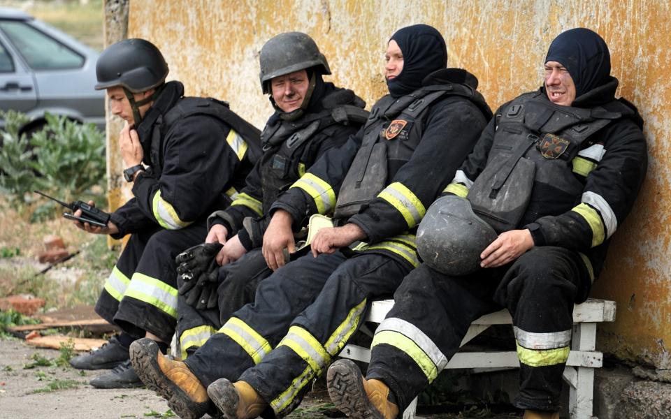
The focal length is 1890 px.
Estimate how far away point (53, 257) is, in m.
16.891
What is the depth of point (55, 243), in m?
17.609
